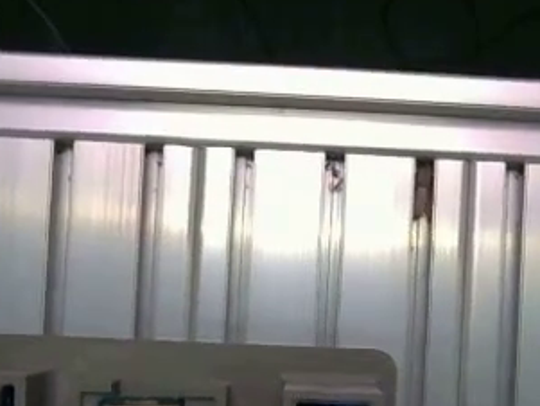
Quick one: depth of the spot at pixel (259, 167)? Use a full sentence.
The spot at pixel (259, 167) appears at a camera distance of 0.321 m.

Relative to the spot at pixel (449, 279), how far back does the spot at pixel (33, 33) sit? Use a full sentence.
In this image, the spot at pixel (33, 33) is behind the spot at pixel (449, 279) by roughly 0.915 m.

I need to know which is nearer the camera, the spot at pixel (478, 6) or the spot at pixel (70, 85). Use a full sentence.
Of the spot at pixel (70, 85) and the spot at pixel (478, 6), the one nearer the lens is the spot at pixel (70, 85).

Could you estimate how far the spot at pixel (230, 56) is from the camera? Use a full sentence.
Measured from the camera, the spot at pixel (230, 56) is 1.204 m away.

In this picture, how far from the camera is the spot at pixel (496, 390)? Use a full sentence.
The distance from the camera to the spot at pixel (496, 390) is 0.301 m.

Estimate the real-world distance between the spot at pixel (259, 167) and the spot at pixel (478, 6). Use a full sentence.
The segment joining the spot at pixel (259, 167) and the spot at pixel (478, 6) has a length of 0.988 m.

